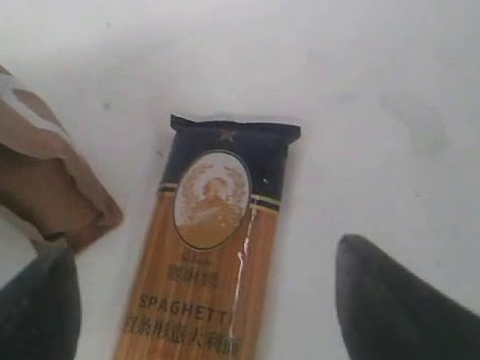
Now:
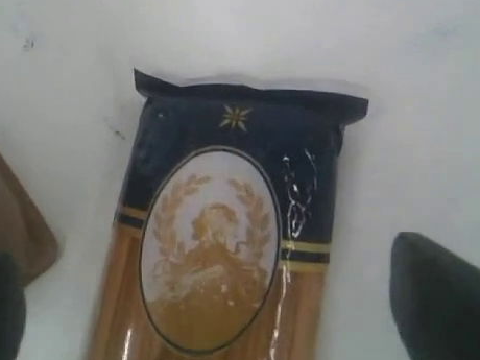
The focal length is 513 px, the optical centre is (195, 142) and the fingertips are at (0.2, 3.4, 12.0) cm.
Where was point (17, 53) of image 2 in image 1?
[99, 111]
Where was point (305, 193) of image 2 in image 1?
[265, 172]
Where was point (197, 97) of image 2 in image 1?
[206, 127]
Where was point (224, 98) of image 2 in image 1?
[221, 127]
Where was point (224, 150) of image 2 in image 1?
[221, 152]
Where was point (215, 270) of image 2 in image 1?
[214, 209]
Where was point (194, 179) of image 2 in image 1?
[204, 166]
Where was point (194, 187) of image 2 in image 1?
[204, 170]
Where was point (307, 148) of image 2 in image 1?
[267, 151]
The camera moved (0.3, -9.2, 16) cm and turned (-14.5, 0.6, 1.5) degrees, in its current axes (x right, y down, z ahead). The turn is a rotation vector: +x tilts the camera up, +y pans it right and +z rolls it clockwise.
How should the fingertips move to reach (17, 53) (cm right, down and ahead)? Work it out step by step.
Same point in image 1: (99, 111)
Lens distortion: small
Without the rotation = (99, 111) rotated by (14.5, -0.6, -1.5) degrees = (86, -22)
Parallax in y = -22 - 53 = -75 px
Pixels from centre = -22 - 142 = -164 px
Depth = (focal length · move down - pixels from centre · move ahead) / parallax = (513 · (-9.2) - (-164) · 16) / (-75) = (-4719.6 - (-2624)) / (-75) = -2095.6 / (-75) = 27.9 cm
Right of the camera = (x - centre x) · depth / focal length = (17 - 195) · 27.9 / 513 = -9.7 cm
Down from the camera = (y - centre y) · depth / focal length = (53 - 142) · 27.9 / 513 = -4.8 cm
Offset = (right, down, depth) - fingertips = (-9.7, -4.8, 27.9) - (0.2, 3.4, 12.0) = (-9.9, -8.2, 15.9) cm
Would the fingertips close on that exact spot? no
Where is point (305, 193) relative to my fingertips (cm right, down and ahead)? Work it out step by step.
Same point in image 1: (265, 172)
Lens distortion: small
Without the rotation = (265, 172) rotated by (14.5, -0.6, -1.5) degrees = (260, 39)
Parallax in y = 39 - 193 = -154 px
Pixels from centre = 39 - 142 = -103 px
Depth = (focal length · move down - pixels from centre · move ahead) / parallax = (513 · (-9.2) - (-103) · 16) / (-154) = (-4719.6 - (-1648)) / (-154) = -3071.6 / (-154) = 19.9 cm
Right of the camera = (x - centre x) · depth / focal length = (305 - 195) · 19.9 / 513 = 4.3 cm
Down from the camera = (y - centre y) · depth / focal length = (193 - 142) · 19.9 / 513 = 2.0 cm
Offset = (right, down, depth) - fingertips = (4.3, 2.0, 19.9) - (0.2, 3.4, 12.0) = (4.1, -1.4, 7.9) cm
Would the fingertips close on that exact spot? no
